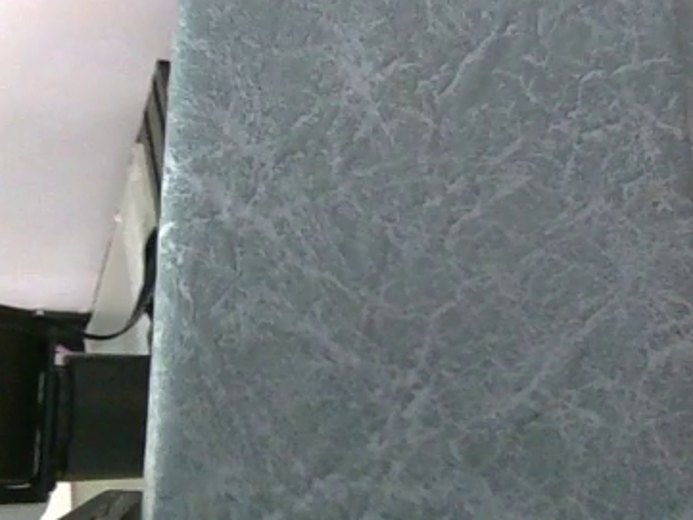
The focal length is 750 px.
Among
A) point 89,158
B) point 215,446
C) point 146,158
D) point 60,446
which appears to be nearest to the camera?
point 215,446

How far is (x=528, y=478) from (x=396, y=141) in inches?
1.68

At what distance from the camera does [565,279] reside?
0.289ft

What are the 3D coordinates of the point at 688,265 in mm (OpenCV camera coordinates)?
(42, 1, 89)

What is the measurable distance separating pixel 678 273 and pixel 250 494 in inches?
2.22

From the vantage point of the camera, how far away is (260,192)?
89mm

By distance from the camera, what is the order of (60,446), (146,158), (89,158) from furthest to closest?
1. (89,158)
2. (146,158)
3. (60,446)

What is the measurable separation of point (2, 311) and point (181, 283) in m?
0.296

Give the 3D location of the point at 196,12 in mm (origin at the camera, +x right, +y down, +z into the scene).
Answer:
(-18, -30, 93)

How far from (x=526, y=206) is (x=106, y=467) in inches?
12.78

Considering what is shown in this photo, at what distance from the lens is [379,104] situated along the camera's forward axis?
0.092 m

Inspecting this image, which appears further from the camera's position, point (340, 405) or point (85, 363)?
point (85, 363)

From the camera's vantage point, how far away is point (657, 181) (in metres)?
0.091

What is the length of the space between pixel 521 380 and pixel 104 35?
0.554 m

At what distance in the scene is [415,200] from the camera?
9.0cm

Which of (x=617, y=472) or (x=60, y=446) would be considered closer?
(x=617, y=472)

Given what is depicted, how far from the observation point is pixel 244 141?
0.295ft

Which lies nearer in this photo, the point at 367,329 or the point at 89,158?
the point at 367,329

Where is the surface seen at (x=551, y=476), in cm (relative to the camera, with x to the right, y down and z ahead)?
(2.3, 2.5, 8.3)

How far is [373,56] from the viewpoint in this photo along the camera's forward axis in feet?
0.304

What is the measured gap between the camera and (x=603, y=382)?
0.280ft

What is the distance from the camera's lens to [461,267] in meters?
0.088

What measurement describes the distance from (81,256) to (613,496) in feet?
2.246
